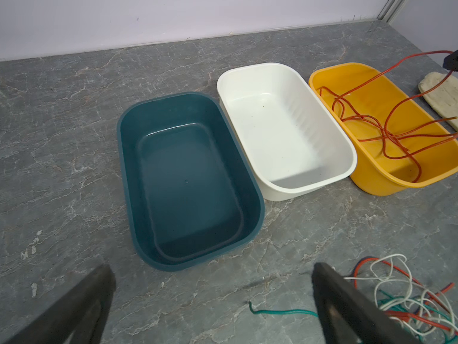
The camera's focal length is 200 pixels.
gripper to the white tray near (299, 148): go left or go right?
right

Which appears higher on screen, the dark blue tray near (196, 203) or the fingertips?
the dark blue tray near (196, 203)

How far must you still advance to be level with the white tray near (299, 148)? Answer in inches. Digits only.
11

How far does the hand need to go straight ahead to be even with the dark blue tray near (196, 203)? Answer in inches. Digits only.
8

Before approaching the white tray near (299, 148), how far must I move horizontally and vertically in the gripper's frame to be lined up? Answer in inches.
right: 7, down: 2

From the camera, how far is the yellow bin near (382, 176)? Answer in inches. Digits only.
11

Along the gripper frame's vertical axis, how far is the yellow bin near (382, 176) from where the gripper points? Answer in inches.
down: 2

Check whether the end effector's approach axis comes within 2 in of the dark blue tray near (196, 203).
no

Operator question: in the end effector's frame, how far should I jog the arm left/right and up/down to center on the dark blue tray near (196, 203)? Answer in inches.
left: 1, down: 4

